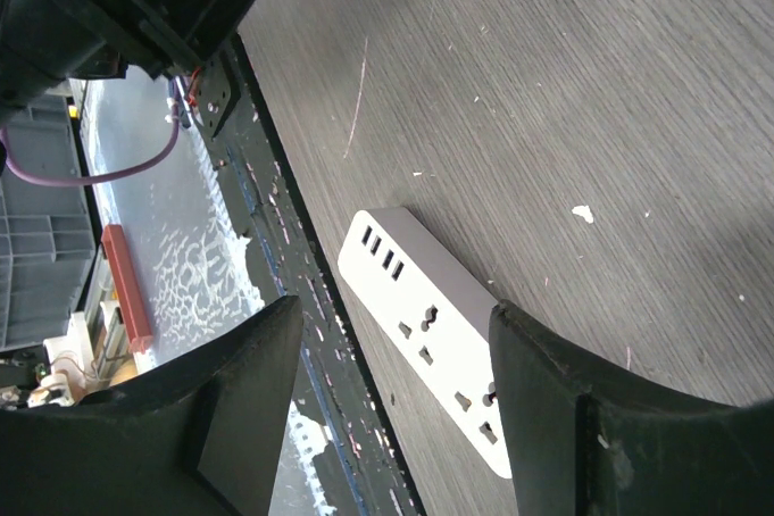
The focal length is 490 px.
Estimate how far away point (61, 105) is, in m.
1.074
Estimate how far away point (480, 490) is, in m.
0.278
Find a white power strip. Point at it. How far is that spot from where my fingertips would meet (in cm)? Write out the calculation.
Where the fingertips would meet: at (392, 309), depth: about 14.9 cm
White power strip: at (430, 305), depth: about 25.1 cm
Ahead = object depth - fingertip depth = 25.1 - 14.9 = 10.2 cm
Right of the fingertips: about 1.7 cm
Down from the fingertips: about 1.0 cm
Distance = sqrt(ahead^2 + right^2 + down^2) = sqrt(10.2^2 + 1.7^2 + 1.0^2) = 10.4 cm
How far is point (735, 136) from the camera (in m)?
0.172
